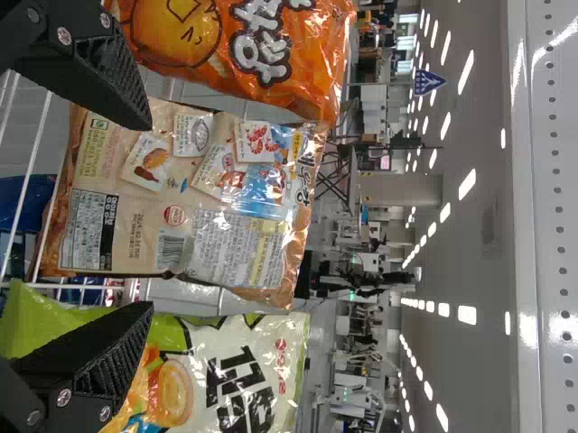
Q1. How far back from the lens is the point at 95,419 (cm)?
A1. 10.4 centimeters

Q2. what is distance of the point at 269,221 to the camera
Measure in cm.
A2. 29.0 centimeters

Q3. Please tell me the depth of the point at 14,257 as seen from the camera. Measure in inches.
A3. 11.6 inches

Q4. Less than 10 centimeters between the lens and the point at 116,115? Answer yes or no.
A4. No

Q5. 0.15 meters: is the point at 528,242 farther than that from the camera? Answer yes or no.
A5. Yes

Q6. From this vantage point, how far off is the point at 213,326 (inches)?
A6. 11.1 inches

